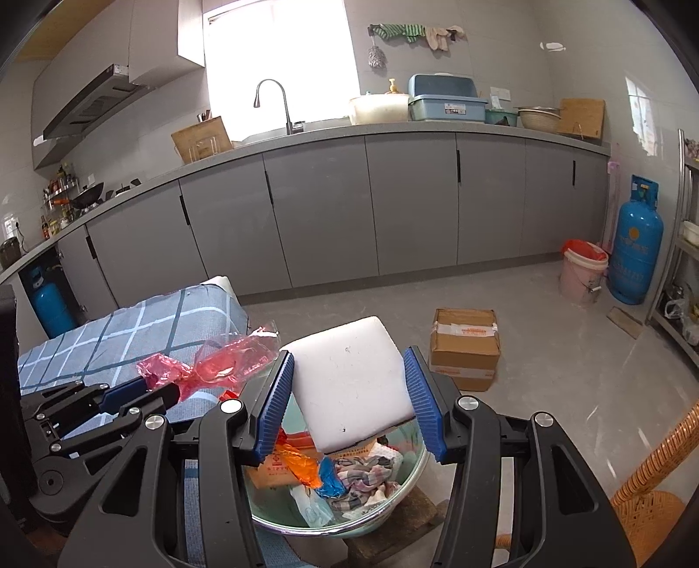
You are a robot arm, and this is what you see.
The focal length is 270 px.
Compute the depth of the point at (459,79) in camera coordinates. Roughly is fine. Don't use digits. one thousand eighty-six millimetres
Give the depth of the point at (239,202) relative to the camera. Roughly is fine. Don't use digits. one thousand seventy-one millimetres
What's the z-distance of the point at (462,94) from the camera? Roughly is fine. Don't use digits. one thousand one hundred twenty-eight millimetres
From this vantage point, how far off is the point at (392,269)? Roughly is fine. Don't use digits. one thousand two hundred seventy-six millimetres
